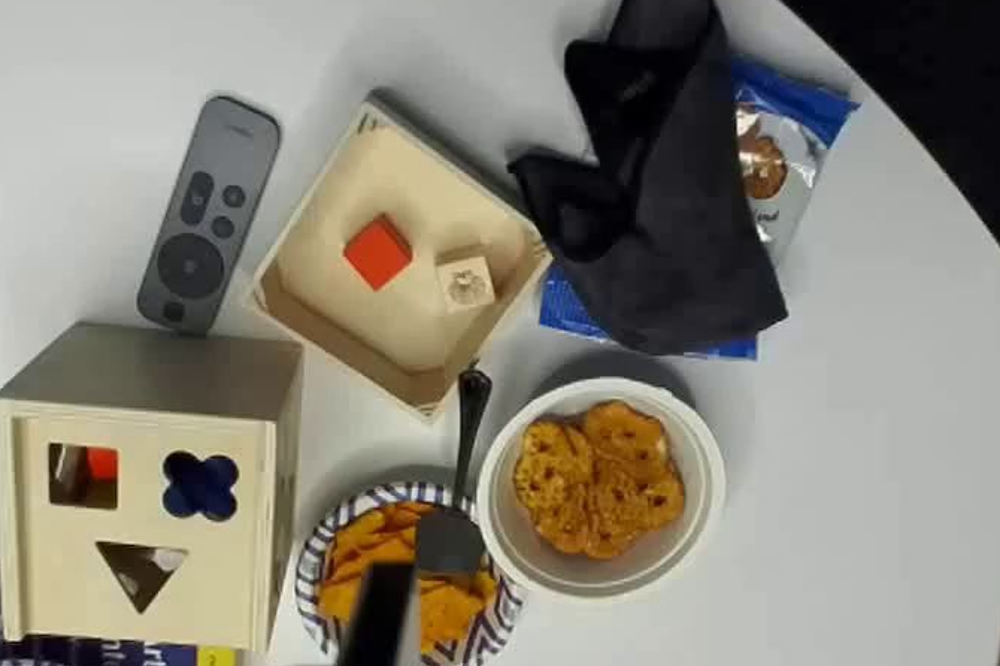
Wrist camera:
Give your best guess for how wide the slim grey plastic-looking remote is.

48 mm.

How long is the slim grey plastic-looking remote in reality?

141 mm.

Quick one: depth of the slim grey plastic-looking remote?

644 mm.

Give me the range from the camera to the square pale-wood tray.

649 mm.

